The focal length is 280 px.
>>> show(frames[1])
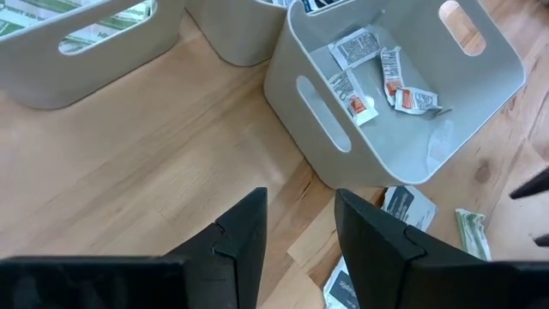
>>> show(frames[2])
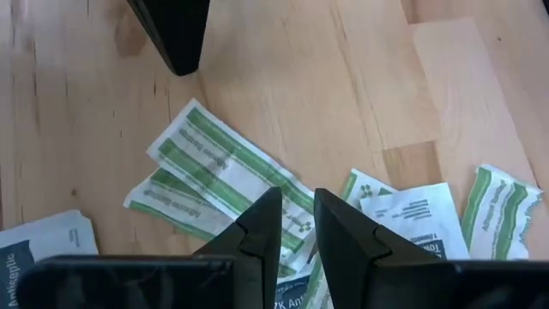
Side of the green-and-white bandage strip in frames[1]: right.
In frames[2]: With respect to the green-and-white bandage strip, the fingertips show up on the left side of the frame.
